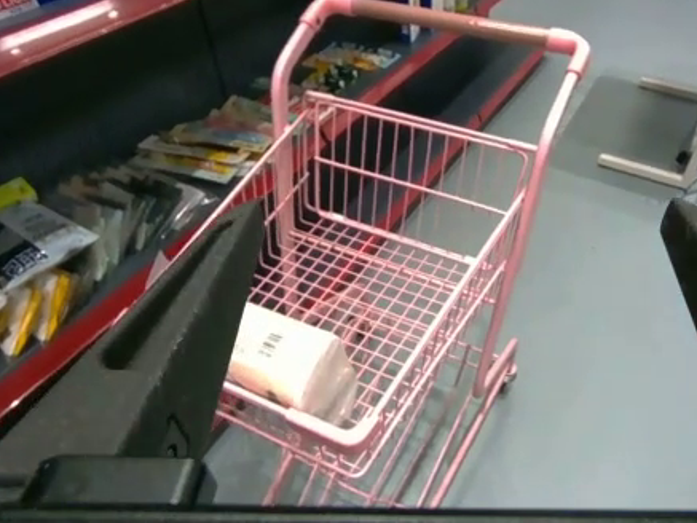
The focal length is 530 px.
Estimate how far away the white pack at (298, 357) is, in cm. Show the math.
Physical size ≈ 7.5 cm
Edges: (281, 403), (311, 326)
Apparent size = √((311 − 281)² + (403 − 326)²) = 83 px
Depth = focal length × physical size / apparent size = 530 × 7.5 / 83 = 47.9 cm
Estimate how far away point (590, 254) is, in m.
1.549
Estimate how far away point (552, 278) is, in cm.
148.3
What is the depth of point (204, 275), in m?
0.101
